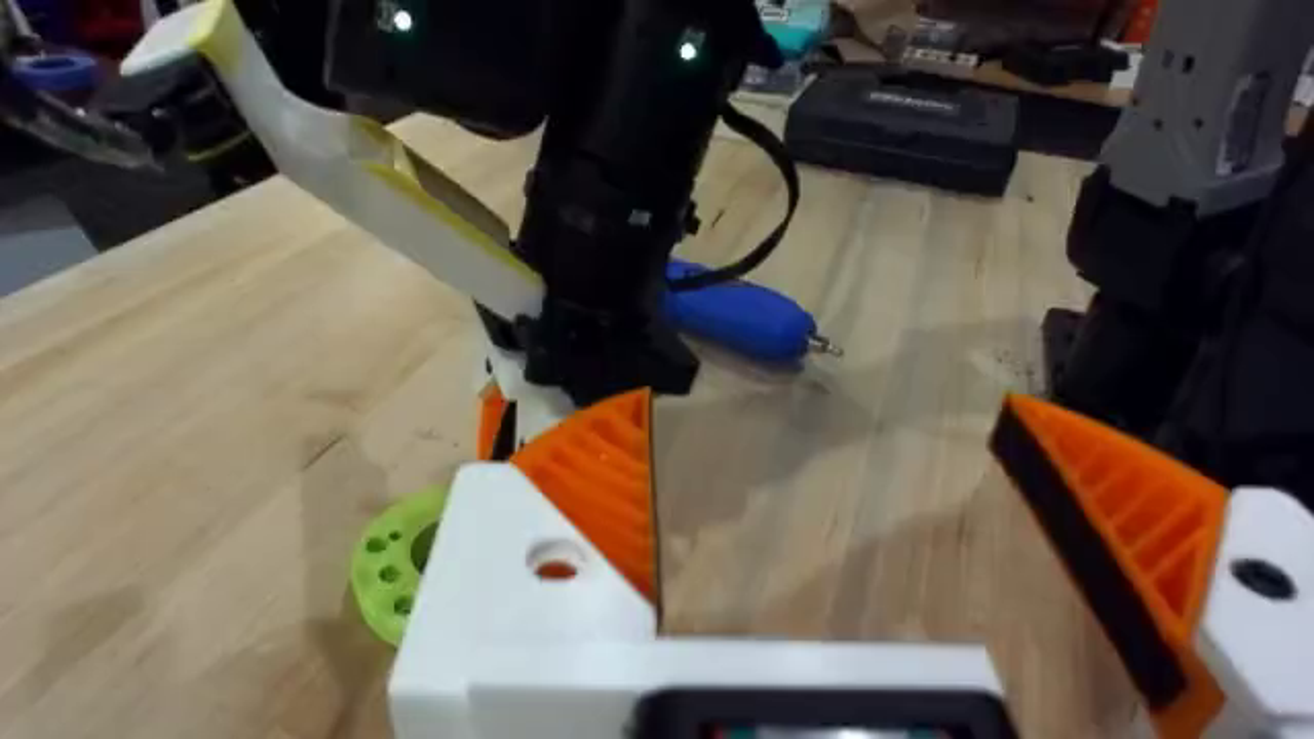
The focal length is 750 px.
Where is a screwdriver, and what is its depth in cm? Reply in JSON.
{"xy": [736, 315], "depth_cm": 49.2}
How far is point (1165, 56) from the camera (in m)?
0.363
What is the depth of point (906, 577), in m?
0.363
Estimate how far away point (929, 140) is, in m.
0.765
